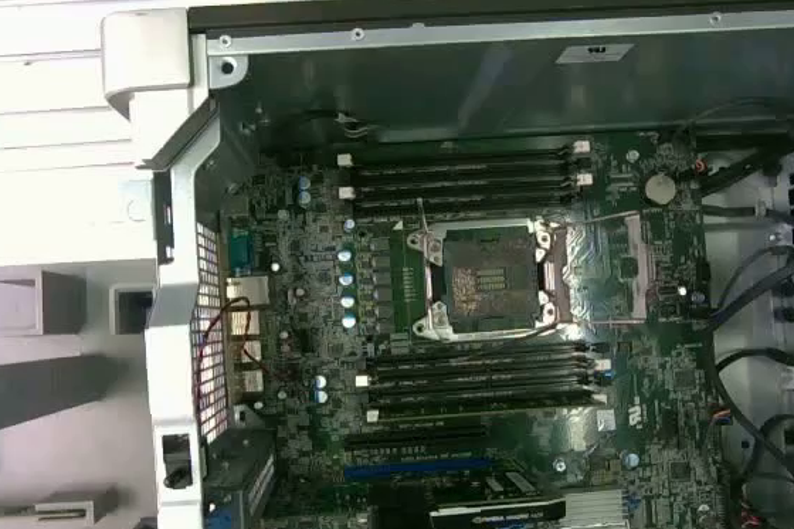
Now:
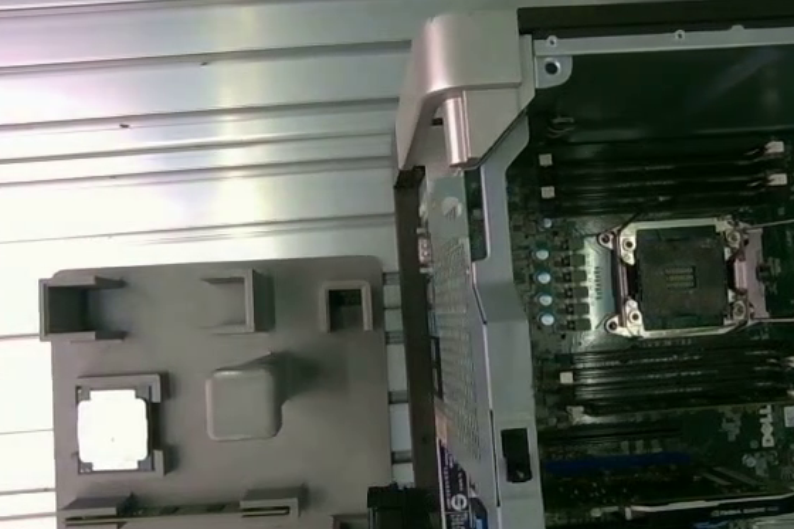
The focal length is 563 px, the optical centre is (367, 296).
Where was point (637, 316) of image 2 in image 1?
[445, 319]
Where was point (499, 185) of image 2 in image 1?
[186, 187]
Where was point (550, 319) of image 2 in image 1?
[351, 322]
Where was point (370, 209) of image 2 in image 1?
hidden
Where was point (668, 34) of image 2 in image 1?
[347, 33]
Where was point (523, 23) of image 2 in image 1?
[195, 22]
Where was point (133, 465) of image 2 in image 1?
out of view
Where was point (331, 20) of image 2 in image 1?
hidden
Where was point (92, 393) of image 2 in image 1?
out of view
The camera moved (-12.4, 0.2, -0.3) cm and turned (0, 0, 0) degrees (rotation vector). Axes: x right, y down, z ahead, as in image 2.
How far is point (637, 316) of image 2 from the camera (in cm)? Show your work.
Match in image 1: (445, 319)
Lens distortion: small
With the camera's turn undone = (445, 319) rotated by (0, 0, 0) degrees = (445, 319)
Parallax in x = 445 - 637 = -192 px
Pixels from centre = 445 - 367 = 78 px
Depth = (focal length * move right - pixels from centre * move ahead) / parallax = (563 * (-12.4) - 78 * (-0.3)) / (-192) = (-6981.2 - (-23.4)) / (-192) = -6957.8 / (-192) = 36.2 cm
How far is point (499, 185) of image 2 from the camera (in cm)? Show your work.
Match in image 1: (186, 187)
Lens distortion: small
With the camera's turn undone = (186, 187) rotated by (0, 0, 0) degrees = (186, 187)
Parallax in x = 186 - 499 = -313 px
Pixels from centre = 186 - 367 = -181 px
Depth = (focal length * move right - pixels from centre * move ahead) / parallax = (563 * (-12.4) - (-181) * (-0.3)) / (-313) = (-6981.2 - 54.3) / (-313) = -7035.5 / (-313) = 22.5 cm
